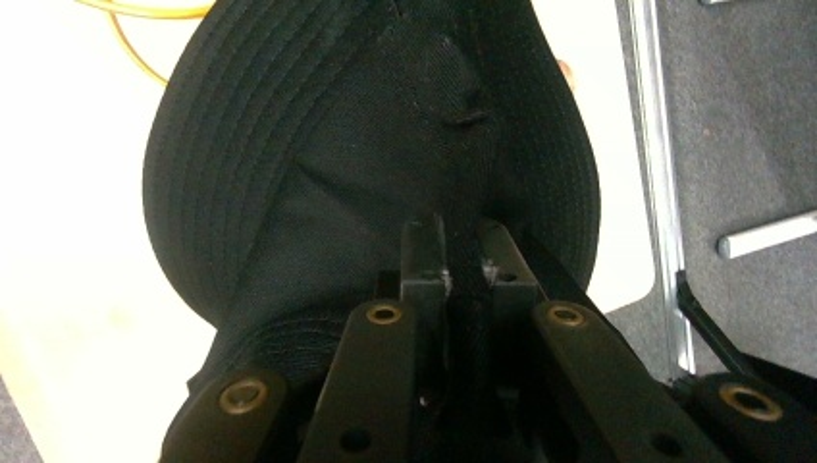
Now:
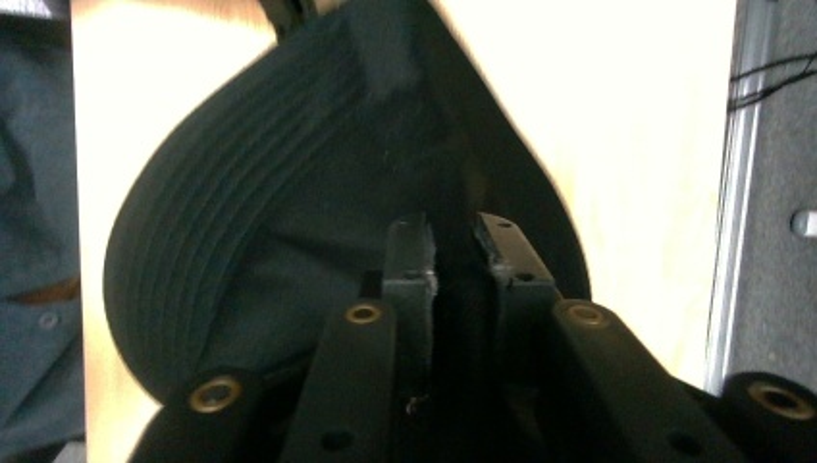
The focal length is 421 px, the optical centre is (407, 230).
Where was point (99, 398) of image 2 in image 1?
out of view
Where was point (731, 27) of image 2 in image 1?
out of view
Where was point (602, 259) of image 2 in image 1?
out of view
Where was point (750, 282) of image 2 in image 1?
[672, 64]
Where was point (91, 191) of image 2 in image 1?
out of view
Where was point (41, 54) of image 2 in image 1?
out of view
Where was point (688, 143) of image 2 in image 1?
out of view
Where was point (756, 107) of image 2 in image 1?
out of view
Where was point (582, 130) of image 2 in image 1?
out of view
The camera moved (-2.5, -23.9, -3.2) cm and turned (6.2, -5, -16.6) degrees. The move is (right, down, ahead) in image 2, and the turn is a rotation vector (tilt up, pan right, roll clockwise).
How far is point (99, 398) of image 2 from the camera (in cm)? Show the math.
Same point in image 1: out of view, so can't triangulate
Estimated depth ≈ 36.5 cm
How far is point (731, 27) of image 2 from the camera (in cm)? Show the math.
Same point in image 1: out of view, so can't triangulate
Estimated depth ≈ 41.0 cm
